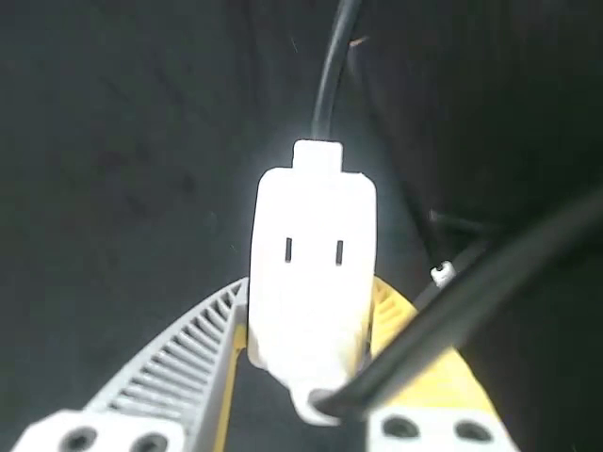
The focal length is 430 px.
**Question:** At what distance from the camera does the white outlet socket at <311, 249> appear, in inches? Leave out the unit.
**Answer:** 4.4

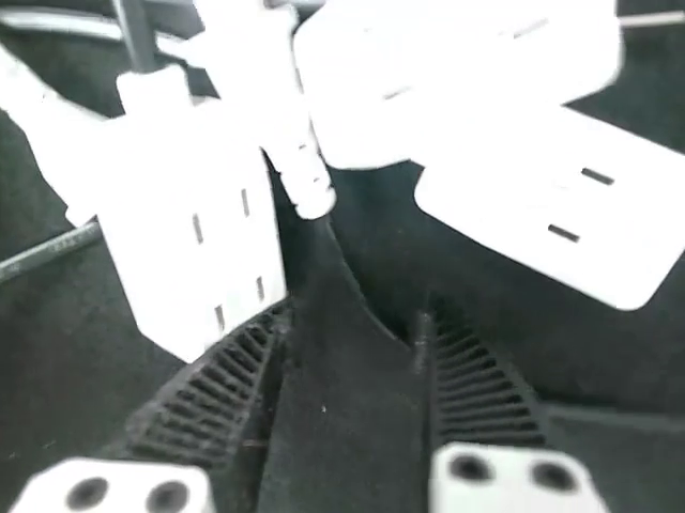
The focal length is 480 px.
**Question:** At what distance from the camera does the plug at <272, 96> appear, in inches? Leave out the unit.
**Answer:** 3.6

